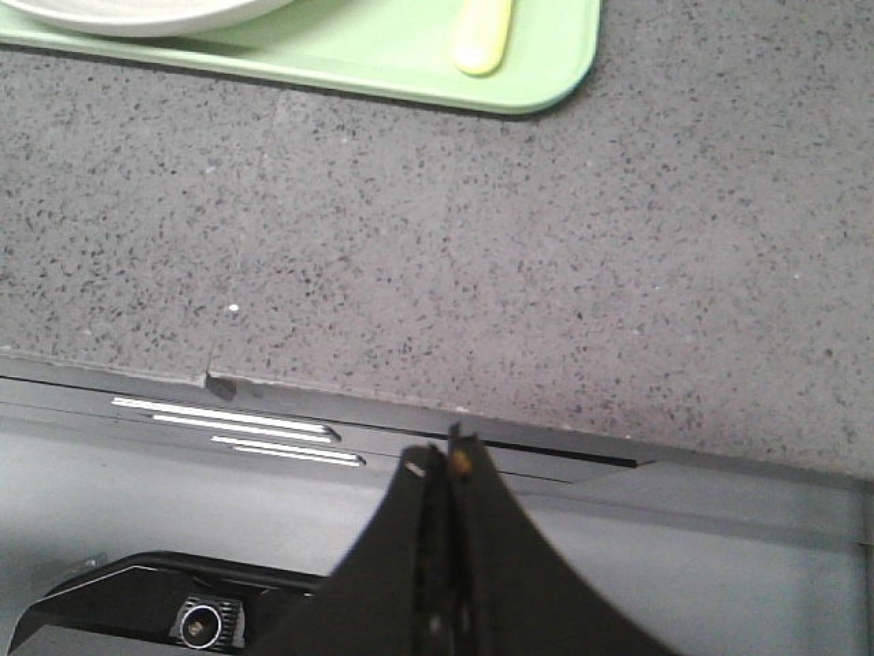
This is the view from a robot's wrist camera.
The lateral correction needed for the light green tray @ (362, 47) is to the left.
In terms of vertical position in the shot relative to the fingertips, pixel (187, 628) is further down.
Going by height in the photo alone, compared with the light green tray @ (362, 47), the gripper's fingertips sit lower.
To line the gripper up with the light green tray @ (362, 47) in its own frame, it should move 1 inch to the left and 3 inches up.
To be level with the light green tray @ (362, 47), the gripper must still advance 9 inches.
